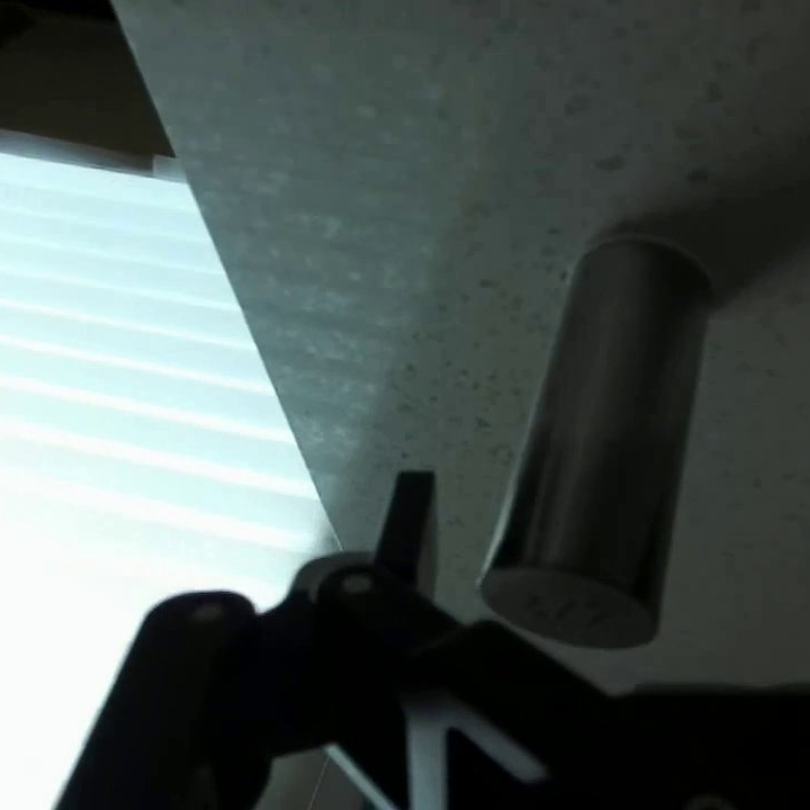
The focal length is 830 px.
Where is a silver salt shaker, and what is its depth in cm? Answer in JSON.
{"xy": [610, 439], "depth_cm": 15.2}
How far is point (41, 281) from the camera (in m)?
0.923
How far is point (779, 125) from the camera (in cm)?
15.0
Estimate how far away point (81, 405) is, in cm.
82.6
